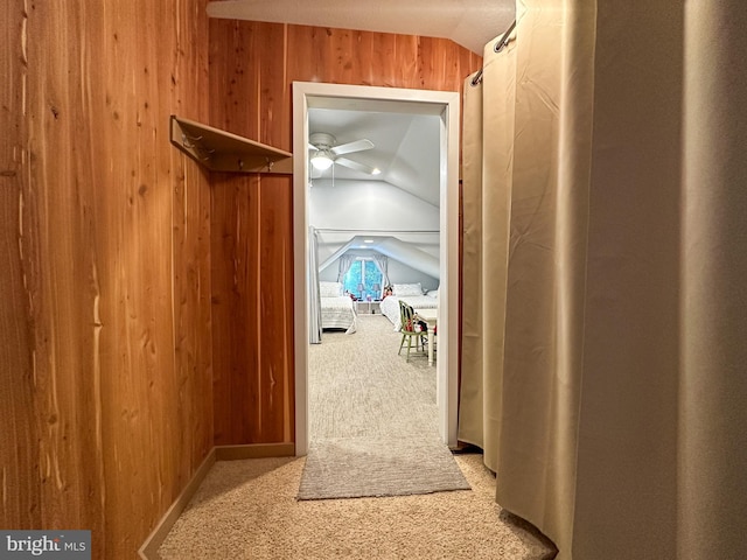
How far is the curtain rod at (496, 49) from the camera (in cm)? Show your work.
Opposite edges: (516, 21), (471, 85)
Actual size ≈ 36.1 cm
Apparent size = √((516 - 471)² + (85 - 21)²) = 78 px
Focal length ≈ 290 px
Depth = focal length × actual size / apparent size = 290 × 36.1 / 78 = 134.2 cm
